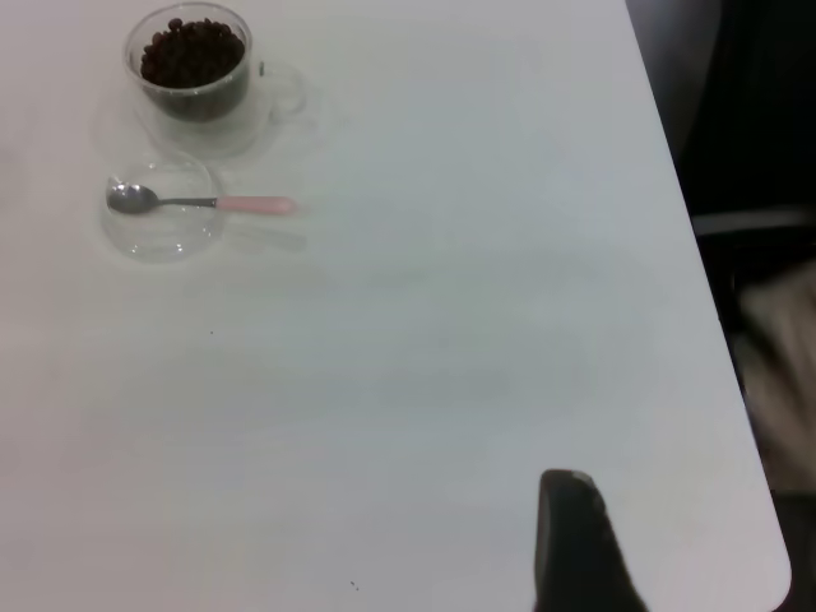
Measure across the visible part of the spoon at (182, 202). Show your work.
Actual span ~ 13.0 cm
Opposite edges: (106, 196), (289, 212)
Span in pixels = sqrt((289 - 106)**2 + (212 - 196)**2) = 184 px
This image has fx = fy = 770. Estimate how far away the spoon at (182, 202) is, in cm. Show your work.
Distance from the camera = focal length * actual span / span in pixels = 770 * 13.0 / 184 = 54.4 cm
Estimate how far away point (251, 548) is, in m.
0.447
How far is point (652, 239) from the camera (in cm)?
55.1
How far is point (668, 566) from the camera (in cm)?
44.7
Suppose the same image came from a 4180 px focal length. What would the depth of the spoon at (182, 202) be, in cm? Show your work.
Distance from the camera = focal length * actual span / span in pixels = 4180 * 13.0 / 184 = 295.3 cm
